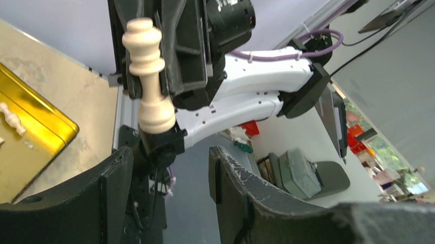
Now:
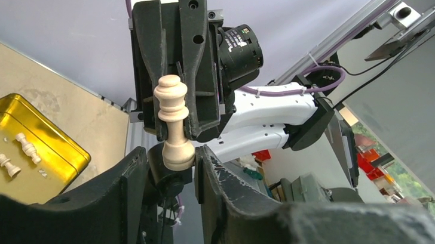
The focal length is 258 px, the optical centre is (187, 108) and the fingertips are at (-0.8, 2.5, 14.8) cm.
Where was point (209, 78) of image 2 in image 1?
[194, 35]
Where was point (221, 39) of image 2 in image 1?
out of view
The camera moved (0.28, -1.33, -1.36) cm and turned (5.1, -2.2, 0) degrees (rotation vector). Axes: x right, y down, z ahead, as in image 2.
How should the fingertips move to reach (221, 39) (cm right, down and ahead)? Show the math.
Same point in image 1: out of view, so can't triangulate
Depth by eye ≈ 28.4 cm
Right of the camera = (x - centre x) * depth / focal length = (221 - 187) * 28.4 / 258 = 3.7 cm
Down from the camera = (y - centre y) * depth / focal length = (39 - 108) * 28.4 / 258 = -7.6 cm
From the fingertips = (right, down, depth) - fingertips = (3.7, -7.6, 28.4) - (-0.8, 2.5, 14.8) = (4.5, -10.1, 13.6) cm
Is that point where the fingertips would close? no
